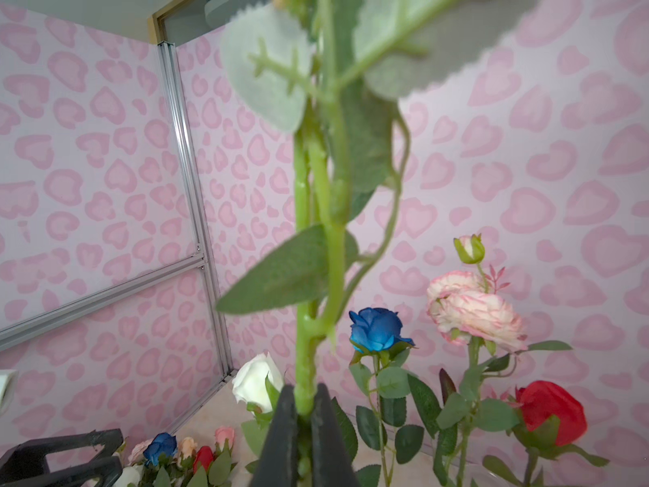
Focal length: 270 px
Question: Measure how far the spot at (x=594, y=129) and the spot at (x=471, y=416) are from each other. I need it in cm. Digits only.
Answer: 42.2

Question: How far off is the spot at (x=471, y=416) from whoever took this picture in cm? Digits only.
Answer: 27.1

Question: Out of the spot at (x=594, y=129) and the spot at (x=80, y=210), which one is the farther away?
Answer: spot at (x=80, y=210)

Question: Taking depth into account, what's the distance between the spot at (x=80, y=210) and the spot at (x=619, y=42) in cm? Digits only.
Answer: 96.1

Question: What depth does the camera see the spot at (x=19, y=286) at in cm? Digits only.
Answer: 47.7

Question: How far does the spot at (x=619, y=42) lie from the point of view of this shot in cm? Digits only.
Answer: 39.7

Question: Of the spot at (x=623, y=355) and the spot at (x=128, y=105), which is a longer way from the camera?
Answer: spot at (x=128, y=105)

